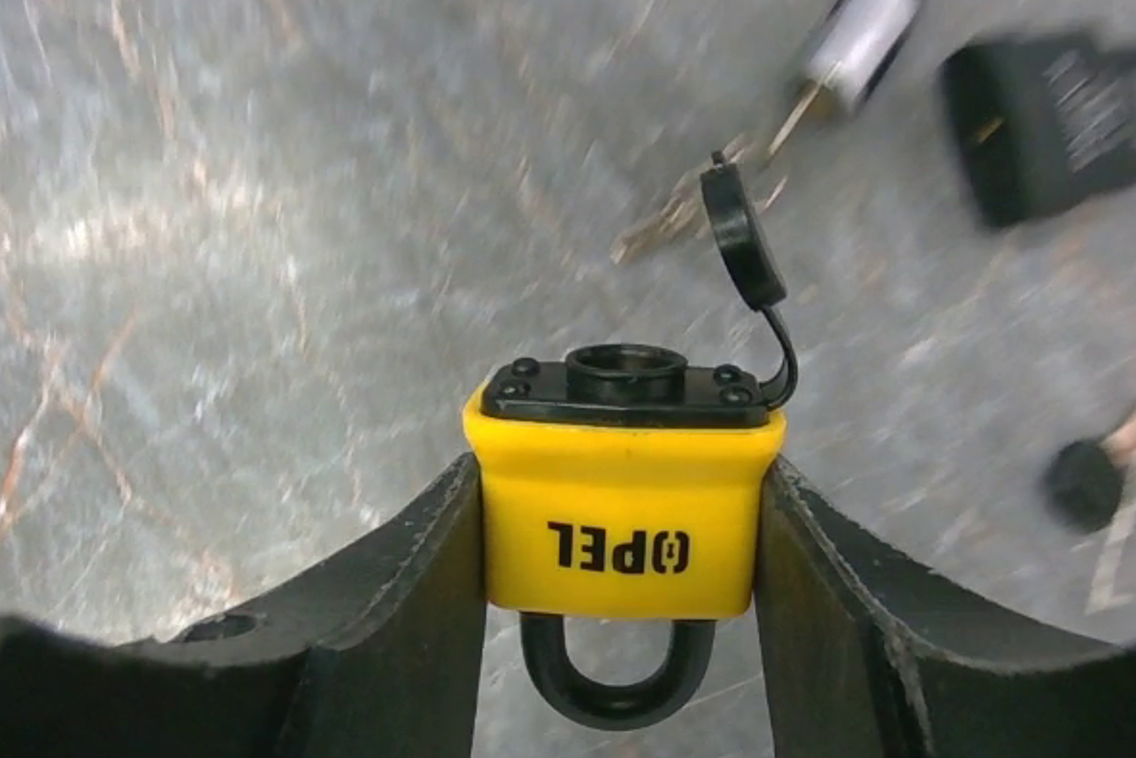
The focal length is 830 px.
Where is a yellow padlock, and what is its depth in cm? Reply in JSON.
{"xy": [627, 439], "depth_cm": 12.1}
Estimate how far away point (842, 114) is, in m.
0.237
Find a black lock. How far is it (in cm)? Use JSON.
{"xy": [1075, 116], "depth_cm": 24.2}
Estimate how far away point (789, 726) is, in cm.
10.7
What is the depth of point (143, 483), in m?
0.210
